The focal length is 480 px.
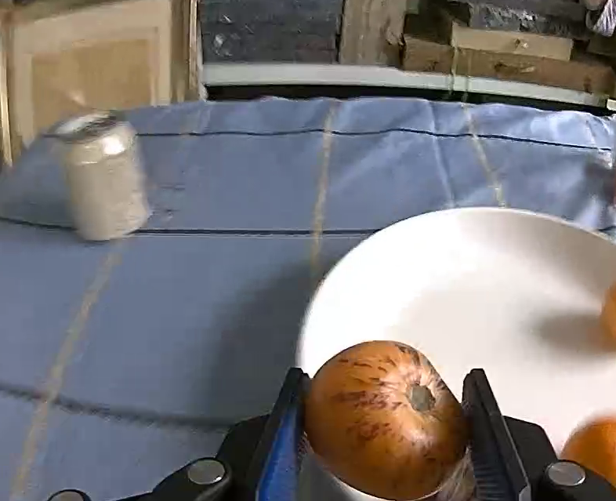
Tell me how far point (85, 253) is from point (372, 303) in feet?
0.760

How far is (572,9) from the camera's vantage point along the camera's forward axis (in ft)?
3.445

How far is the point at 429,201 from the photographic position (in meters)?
0.399

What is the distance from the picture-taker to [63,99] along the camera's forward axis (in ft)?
3.894

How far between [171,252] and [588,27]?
3.938 ft

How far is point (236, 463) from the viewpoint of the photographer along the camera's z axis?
0.084 meters

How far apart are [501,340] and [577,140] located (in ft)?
1.124

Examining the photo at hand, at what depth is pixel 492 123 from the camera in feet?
1.675

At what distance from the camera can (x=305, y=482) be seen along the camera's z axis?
21.8 centimetres

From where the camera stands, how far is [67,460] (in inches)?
8.86

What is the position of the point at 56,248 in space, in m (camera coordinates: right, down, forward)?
(-0.210, -0.002, 0.362)

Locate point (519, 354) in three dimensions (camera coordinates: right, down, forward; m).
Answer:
(0.125, 0.063, 0.263)

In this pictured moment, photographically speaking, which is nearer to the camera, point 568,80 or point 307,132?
point 307,132

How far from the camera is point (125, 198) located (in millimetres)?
358

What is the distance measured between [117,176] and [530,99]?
3.990 ft

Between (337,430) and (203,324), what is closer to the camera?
(337,430)

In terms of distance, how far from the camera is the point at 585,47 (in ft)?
3.750

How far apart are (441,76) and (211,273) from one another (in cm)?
107.8

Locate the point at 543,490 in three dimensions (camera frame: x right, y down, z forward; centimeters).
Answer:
(3.9, 4.1, 6.8)

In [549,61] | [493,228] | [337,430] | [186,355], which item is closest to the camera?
[337,430]

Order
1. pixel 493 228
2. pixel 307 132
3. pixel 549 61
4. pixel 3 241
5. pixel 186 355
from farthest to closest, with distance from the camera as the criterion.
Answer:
pixel 549 61
pixel 307 132
pixel 3 241
pixel 493 228
pixel 186 355

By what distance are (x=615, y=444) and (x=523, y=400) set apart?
7.5cm

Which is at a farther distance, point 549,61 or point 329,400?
point 549,61
